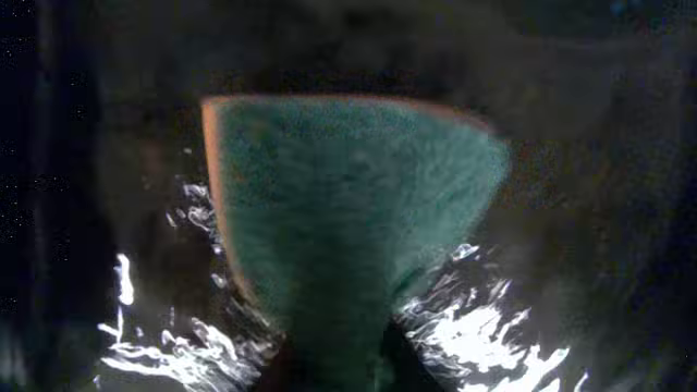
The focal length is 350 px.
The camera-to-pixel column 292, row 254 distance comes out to 8.8 centimeters.
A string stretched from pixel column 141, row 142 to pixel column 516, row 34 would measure 9.4 centimeters.
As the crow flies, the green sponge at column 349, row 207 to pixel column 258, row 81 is 3.7 centimeters.
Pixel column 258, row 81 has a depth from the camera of 8.3 centimeters.
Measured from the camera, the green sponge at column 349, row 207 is 8.6 centimeters away.
